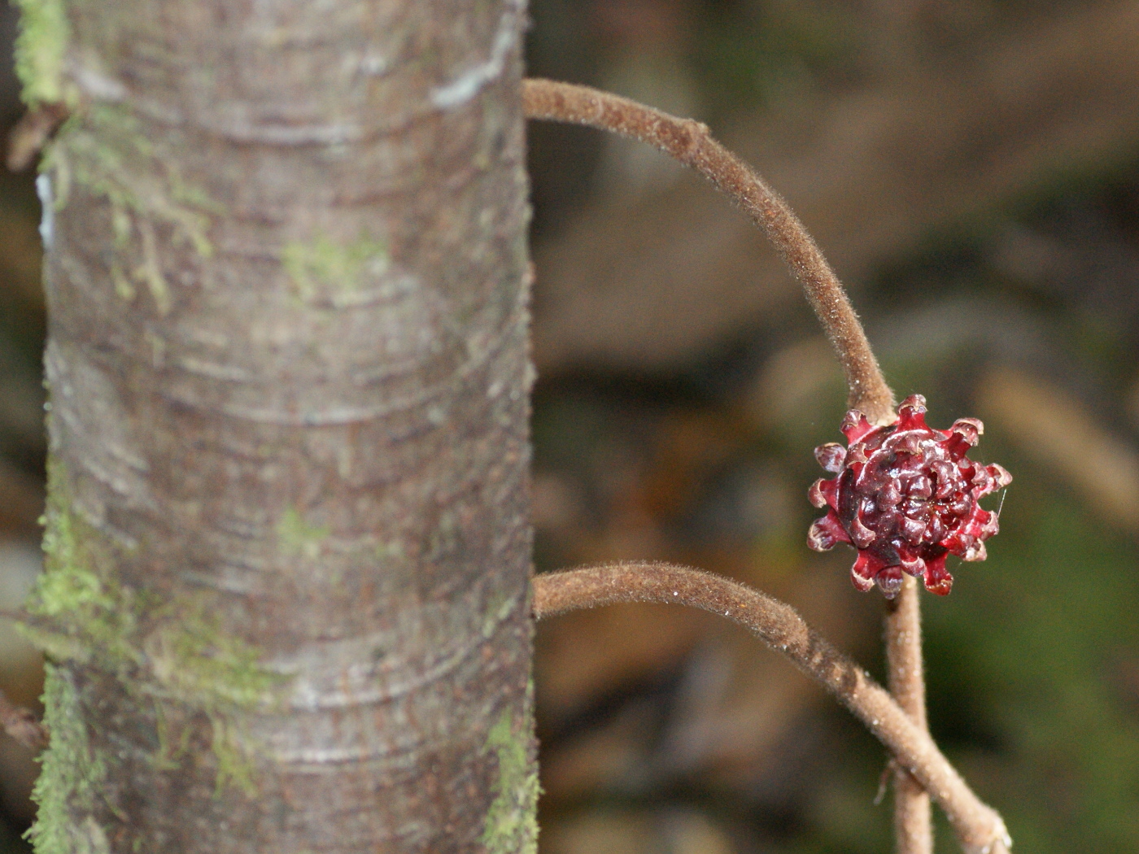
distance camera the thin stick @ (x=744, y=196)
6.2 inches.
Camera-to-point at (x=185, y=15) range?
4.6 inches.
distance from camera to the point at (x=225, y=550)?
5.1 inches.
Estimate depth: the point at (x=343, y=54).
4.7 inches.
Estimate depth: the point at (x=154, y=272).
4.9 inches.
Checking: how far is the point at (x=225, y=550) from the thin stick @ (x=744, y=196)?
2.0 inches.
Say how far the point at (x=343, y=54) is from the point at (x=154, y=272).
0.7 inches.
